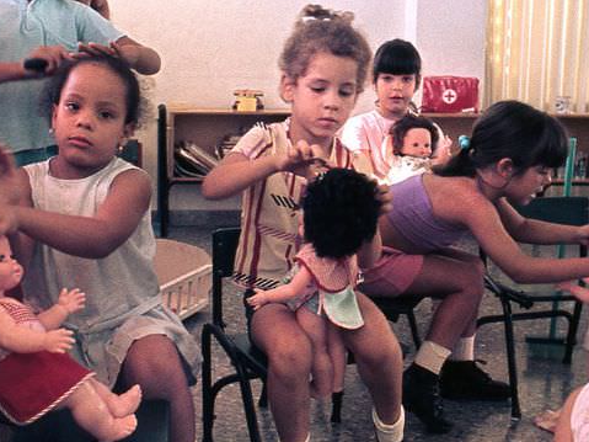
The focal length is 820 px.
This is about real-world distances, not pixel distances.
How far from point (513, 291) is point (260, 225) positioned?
3.44 feet

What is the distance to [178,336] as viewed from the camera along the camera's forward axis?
1.60 metres

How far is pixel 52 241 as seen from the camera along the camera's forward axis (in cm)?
139

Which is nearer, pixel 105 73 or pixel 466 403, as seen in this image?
pixel 105 73

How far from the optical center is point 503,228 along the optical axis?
2.25 metres

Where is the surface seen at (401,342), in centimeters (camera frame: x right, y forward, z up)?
(42, 325, -48)

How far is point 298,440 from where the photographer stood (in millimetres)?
1851

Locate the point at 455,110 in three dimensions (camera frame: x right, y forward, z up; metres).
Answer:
(1.08, 5.54, 0.74)

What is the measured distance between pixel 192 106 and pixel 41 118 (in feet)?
11.9

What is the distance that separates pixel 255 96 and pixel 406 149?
2461mm

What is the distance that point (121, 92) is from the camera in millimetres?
1534

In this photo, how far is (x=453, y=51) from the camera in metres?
5.75

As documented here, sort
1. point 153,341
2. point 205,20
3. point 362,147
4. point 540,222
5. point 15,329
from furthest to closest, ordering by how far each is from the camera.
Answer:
point 205,20 → point 362,147 → point 540,222 → point 153,341 → point 15,329

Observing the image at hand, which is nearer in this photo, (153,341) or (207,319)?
(153,341)

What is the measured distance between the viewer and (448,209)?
227 cm

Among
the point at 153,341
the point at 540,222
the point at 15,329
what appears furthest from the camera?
the point at 540,222

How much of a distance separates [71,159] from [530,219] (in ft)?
5.11

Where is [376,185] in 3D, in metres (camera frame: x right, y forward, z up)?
(0.17, 1.72, 0.07)

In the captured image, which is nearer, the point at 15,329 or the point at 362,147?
the point at 15,329

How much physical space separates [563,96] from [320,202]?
476 cm

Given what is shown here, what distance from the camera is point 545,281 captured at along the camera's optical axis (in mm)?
2175

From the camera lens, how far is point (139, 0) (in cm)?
561

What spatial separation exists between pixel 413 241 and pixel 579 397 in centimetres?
118
